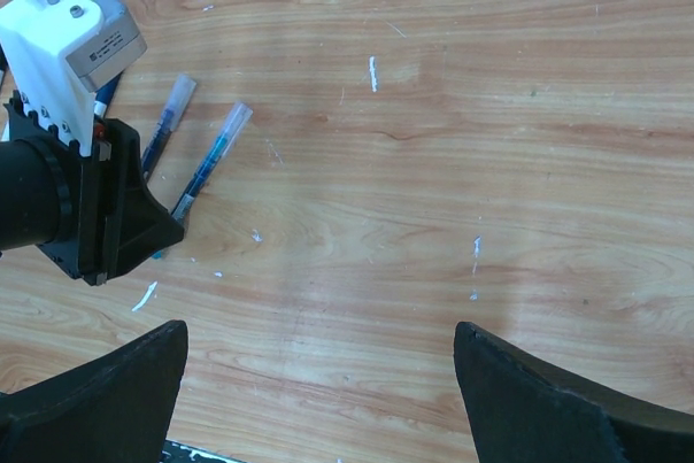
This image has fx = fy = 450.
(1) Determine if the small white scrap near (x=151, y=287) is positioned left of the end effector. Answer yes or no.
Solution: yes
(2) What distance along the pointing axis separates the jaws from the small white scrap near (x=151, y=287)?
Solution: about 146 mm
